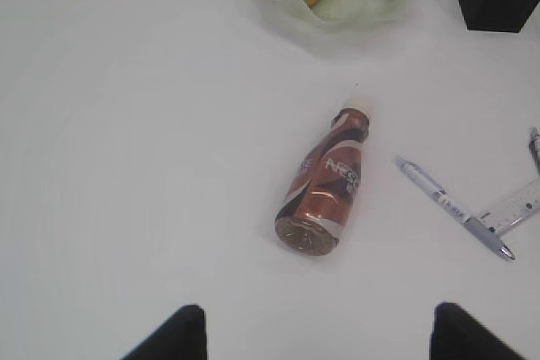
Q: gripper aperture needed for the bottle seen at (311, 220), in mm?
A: 53
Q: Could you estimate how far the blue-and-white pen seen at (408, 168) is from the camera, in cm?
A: 50.0
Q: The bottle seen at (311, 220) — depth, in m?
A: 0.398
